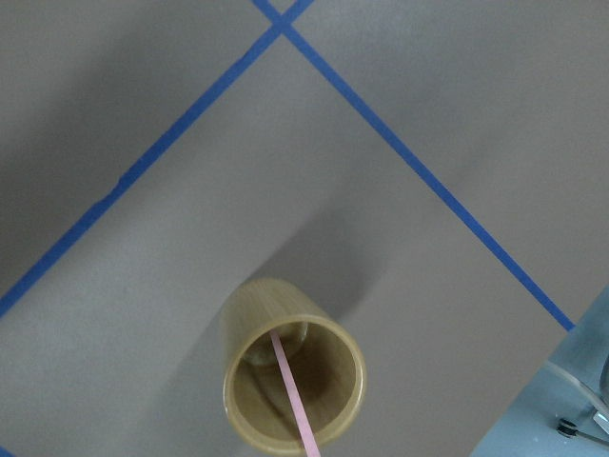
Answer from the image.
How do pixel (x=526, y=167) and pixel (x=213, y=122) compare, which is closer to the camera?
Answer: pixel (x=213, y=122)
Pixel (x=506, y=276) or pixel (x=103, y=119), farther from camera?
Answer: pixel (x=506, y=276)
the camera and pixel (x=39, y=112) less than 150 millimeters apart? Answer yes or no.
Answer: no
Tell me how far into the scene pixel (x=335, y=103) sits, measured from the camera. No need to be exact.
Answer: around 374 millimeters
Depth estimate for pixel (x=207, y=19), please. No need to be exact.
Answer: around 348 millimeters
